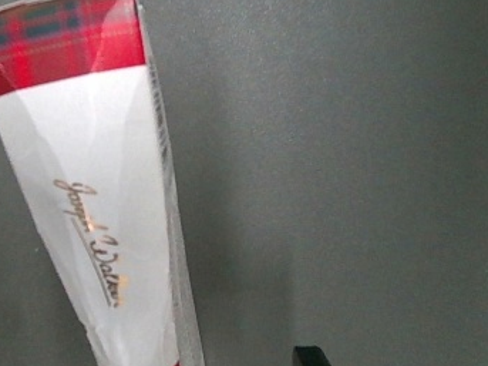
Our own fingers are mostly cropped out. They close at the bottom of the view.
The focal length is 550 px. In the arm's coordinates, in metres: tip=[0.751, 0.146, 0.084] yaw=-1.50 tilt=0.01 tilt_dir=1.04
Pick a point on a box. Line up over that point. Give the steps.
Box: pixel (100, 241)
Where the gripper would land: (126, 353)
Gap right in the image ≈ -0.003 m
Gap up in the image ≈ 0.042 m
Image right, in the arm's axes = (cos(yaw), sin(yaw)) = (cos(-1.50), sin(-1.50)) = (0.071, -0.997)
Image up, in the arm's axes = (-sin(yaw), cos(yaw)) = (0.997, 0.071)
Move = gap right * image right + gap up * image up = -0.003 * (0.071, -0.997) + 0.042 * (0.997, 0.071) = (0.042, 0.006) m
Target = tip + move = (0.751, 0.146) + (0.042, 0.006) = (0.793, 0.152) m
Length of the move = sqrt(0.042^2 + 0.006^2) = 0.042 m
Already lined up (within 0.02 m)? 0.042 >= 0.02, so no
